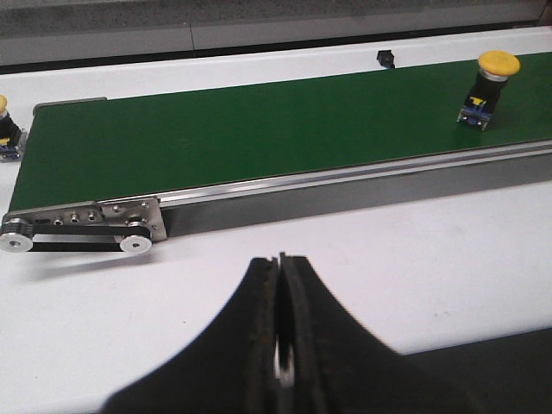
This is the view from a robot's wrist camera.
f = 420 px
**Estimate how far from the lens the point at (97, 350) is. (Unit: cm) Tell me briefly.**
Somewhere near 36 cm.

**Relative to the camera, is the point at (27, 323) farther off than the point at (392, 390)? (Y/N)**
Y

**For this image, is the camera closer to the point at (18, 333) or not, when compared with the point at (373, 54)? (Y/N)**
Y

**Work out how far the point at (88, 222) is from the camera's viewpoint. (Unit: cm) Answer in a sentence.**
Its depth is about 39 cm.

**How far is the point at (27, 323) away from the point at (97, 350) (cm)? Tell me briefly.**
Just about 7 cm.

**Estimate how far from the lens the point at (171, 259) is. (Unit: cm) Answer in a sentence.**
The camera is 42 cm from the point at (171, 259).

